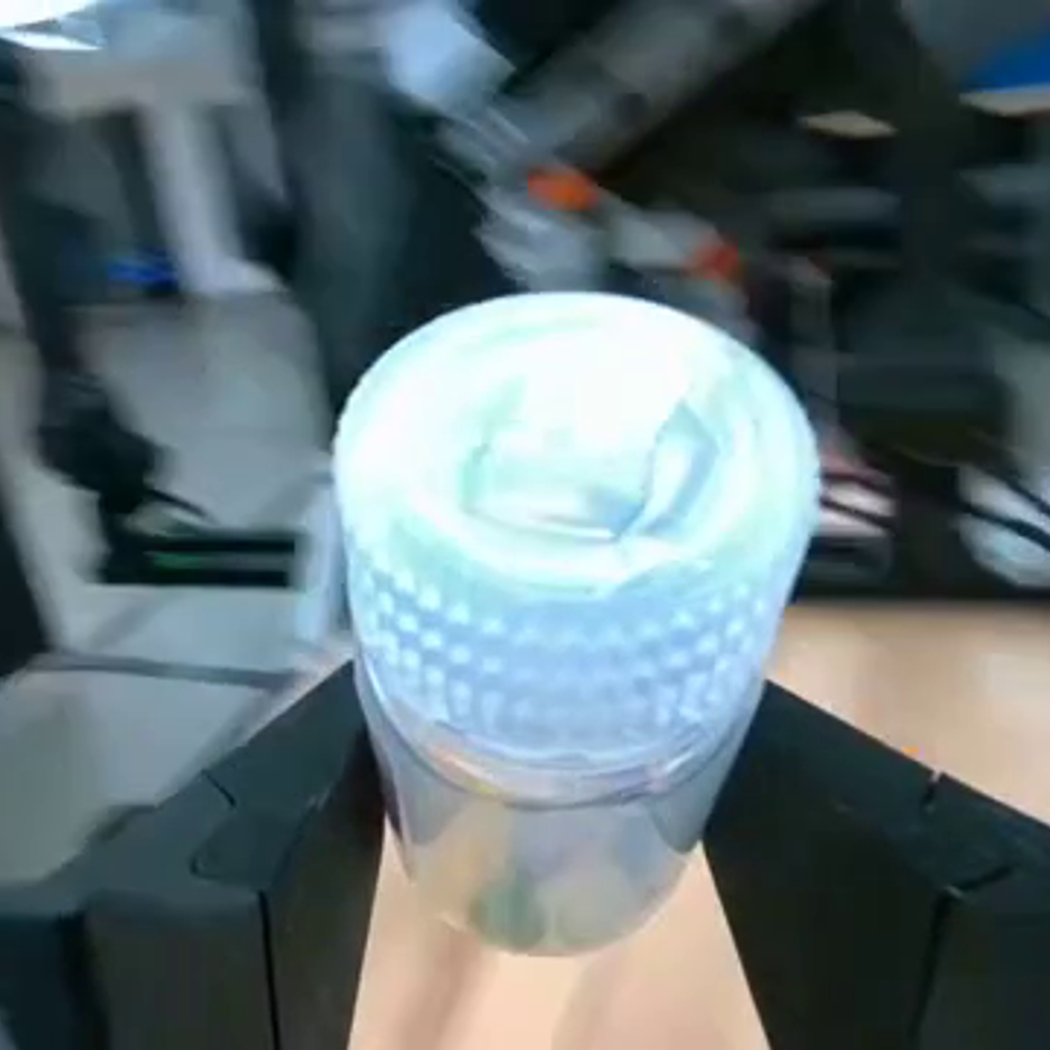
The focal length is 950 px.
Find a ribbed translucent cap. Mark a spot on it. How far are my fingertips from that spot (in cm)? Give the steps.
Where the fingertips would meet: pixel (530, 690), depth: about 10.9 cm
Ribbed translucent cap: pixel (581, 441), depth: about 6.0 cm
Forward = object depth - fingertip depth = 6.0 - 10.9 = -4.9 cm
Right of the fingertips: about -0.1 cm
Down from the fingertips: about -2.4 cm
Straight-line distance = sqrt(forward^2 + right^2 + down^2) = sqrt((-4.9)^2 + (-0.1)^2 + (-2.4)^2) = 5.5 cm
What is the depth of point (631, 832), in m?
0.07
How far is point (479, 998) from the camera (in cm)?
35.1
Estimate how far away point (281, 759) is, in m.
0.08
